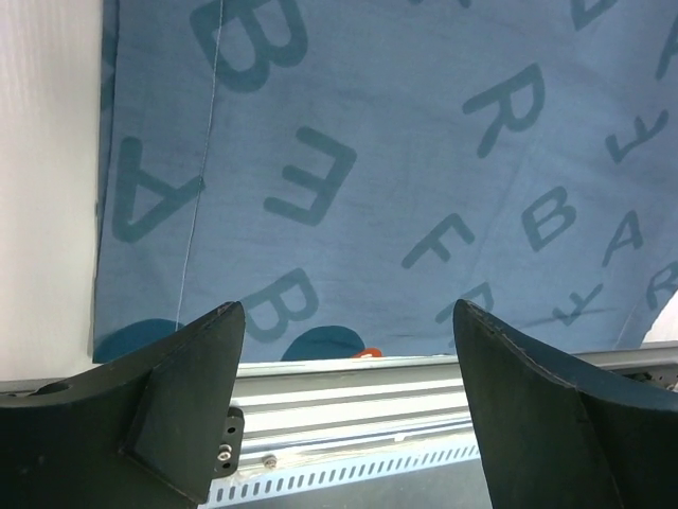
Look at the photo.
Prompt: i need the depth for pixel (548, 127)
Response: About 30.5 cm from the camera.

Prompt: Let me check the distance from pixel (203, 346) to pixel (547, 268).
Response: Straight line: 35.4 cm.

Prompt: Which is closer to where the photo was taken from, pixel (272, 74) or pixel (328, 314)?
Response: Pixel (272, 74), it seems.

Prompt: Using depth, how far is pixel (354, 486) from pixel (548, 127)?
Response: Just about 38.6 cm.

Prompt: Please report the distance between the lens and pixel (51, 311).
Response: Roughly 24.4 cm from the viewpoint.

